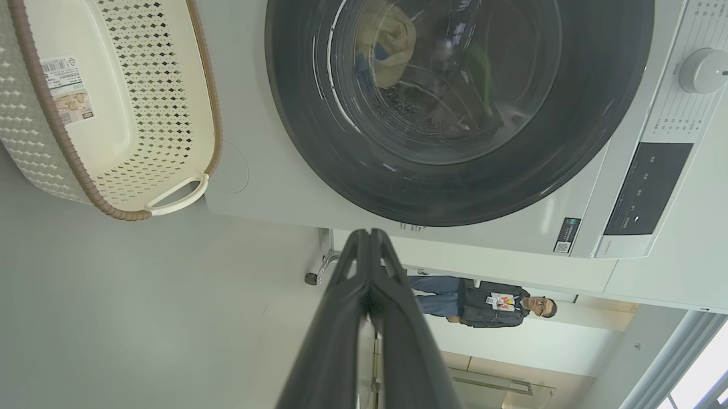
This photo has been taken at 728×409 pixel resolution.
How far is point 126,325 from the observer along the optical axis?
1.697ft

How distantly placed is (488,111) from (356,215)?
26.9 cm

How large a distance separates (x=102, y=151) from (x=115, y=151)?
2.1cm

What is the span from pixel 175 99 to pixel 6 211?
235mm

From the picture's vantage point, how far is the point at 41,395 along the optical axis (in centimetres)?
39.6

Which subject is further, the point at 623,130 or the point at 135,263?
the point at 135,263

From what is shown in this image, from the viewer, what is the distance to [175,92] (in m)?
0.46

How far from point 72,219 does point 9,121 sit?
7.09 inches

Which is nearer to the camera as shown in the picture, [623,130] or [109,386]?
[623,130]

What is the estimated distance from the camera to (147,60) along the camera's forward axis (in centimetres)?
43.7

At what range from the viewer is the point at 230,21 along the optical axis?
0.46 m

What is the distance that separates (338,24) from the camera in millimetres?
442

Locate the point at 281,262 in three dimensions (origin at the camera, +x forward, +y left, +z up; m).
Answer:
(1.109, 0.279, -0.198)

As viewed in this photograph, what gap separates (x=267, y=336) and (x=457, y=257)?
0.79m

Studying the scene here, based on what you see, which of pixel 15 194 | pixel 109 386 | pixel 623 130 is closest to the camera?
pixel 15 194

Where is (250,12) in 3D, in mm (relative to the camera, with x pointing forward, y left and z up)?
(447, 163, 276)

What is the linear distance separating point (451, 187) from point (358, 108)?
0.19 m

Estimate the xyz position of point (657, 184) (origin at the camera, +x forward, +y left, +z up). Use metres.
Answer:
(0.435, -0.409, 0.028)

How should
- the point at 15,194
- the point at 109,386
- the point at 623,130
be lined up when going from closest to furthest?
the point at 15,194
the point at 623,130
the point at 109,386

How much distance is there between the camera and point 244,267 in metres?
0.87

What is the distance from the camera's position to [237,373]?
0.90 m

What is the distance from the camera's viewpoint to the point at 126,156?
0.47m

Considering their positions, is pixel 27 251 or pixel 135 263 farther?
pixel 135 263
